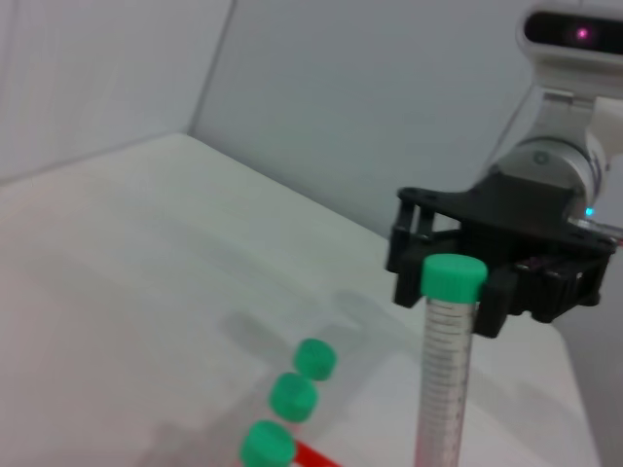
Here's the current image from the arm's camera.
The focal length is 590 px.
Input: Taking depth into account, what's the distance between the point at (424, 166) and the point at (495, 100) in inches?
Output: 4.6
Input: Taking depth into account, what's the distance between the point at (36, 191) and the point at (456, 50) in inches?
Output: 19.7
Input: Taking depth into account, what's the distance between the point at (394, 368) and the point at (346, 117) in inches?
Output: 14.7
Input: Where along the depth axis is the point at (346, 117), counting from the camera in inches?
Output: 30.8
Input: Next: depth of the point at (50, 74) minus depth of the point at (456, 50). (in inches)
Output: -8.9
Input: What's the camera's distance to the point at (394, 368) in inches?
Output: 21.0
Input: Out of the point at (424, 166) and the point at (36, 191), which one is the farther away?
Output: point at (424, 166)
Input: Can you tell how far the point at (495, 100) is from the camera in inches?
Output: 28.9
